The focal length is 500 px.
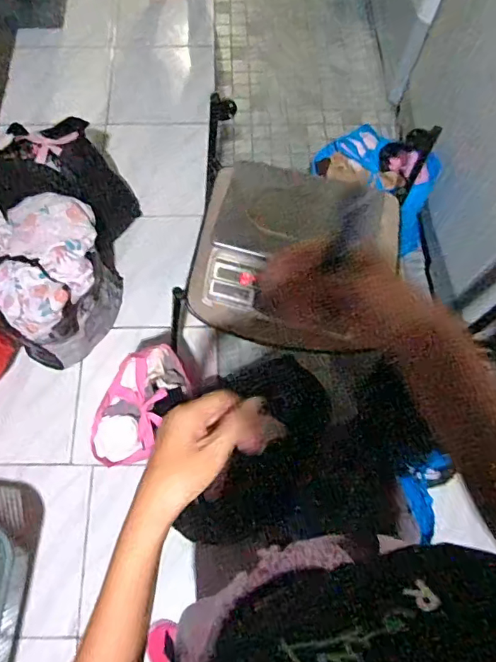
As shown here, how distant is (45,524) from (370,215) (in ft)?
3.66

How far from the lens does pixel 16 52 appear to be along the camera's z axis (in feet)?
5.78

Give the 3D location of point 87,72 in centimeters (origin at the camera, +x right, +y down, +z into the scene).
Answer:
(-61.9, -99.2, 183.5)

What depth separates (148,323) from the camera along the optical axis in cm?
149.6

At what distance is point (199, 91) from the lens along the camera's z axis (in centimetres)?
192.0

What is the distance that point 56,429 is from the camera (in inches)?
55.19

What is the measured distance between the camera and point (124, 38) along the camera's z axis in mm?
1893

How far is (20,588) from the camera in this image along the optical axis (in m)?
1.25

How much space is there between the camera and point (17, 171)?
127.8cm

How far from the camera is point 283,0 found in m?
2.04

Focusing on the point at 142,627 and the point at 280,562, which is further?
the point at 280,562

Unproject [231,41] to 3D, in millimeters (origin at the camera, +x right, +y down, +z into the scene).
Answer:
(-74, -1179, 1987)

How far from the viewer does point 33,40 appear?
1.75 metres

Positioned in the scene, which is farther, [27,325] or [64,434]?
[64,434]

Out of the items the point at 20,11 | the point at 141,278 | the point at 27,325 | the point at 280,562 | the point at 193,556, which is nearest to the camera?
the point at 280,562

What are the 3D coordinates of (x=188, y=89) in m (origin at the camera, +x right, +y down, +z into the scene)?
(-0.240, -0.951, 1.915)

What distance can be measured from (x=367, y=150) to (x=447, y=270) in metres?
0.40

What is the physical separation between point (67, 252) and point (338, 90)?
1285 mm

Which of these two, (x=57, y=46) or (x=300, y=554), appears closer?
(x=300, y=554)

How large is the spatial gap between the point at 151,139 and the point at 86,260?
653mm

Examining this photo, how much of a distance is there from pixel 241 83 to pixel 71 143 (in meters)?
0.93

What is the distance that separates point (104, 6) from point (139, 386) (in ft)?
5.74

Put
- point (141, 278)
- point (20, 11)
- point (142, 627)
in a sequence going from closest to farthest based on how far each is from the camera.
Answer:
point (142, 627) < point (141, 278) < point (20, 11)
